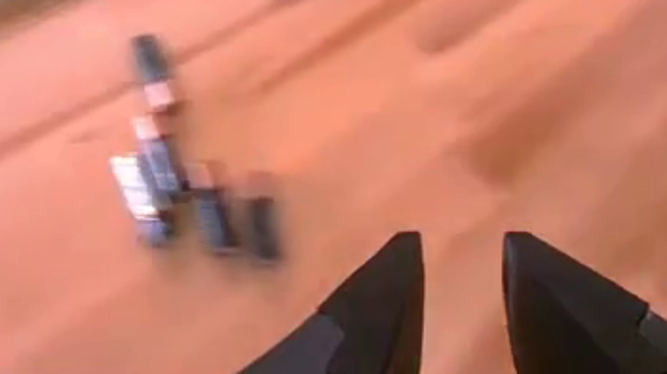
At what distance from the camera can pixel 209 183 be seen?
0.33 m

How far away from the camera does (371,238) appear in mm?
330

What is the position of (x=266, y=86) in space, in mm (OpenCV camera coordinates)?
(-38, -59, 365)

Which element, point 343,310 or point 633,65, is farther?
point 633,65

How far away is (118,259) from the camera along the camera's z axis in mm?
305

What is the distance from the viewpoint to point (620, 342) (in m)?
0.06

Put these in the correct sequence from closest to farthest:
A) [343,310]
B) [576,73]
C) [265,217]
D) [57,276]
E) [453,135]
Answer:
[343,310], [57,276], [265,217], [453,135], [576,73]

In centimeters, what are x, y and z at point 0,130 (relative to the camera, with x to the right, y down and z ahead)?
(-16.3, -2.9, 32.6)

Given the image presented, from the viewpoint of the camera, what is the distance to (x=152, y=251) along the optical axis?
1.014ft

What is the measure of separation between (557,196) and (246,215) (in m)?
0.18

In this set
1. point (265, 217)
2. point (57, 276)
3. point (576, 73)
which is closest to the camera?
point (57, 276)

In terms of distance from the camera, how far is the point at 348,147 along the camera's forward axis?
355 millimetres

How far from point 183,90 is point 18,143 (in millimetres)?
84

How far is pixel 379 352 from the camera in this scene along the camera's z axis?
6.5 cm

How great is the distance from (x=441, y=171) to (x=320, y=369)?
30.4cm

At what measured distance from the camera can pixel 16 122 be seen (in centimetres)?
32.8

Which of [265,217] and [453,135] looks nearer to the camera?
[265,217]

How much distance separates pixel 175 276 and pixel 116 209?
0.148 ft

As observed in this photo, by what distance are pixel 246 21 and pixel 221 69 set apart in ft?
0.13

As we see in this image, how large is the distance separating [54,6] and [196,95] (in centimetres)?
9.7

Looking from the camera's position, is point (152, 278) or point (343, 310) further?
point (152, 278)

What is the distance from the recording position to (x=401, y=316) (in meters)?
0.07

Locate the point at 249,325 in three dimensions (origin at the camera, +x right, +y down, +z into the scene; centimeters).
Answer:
(-3.8, 6.5, 30.0)
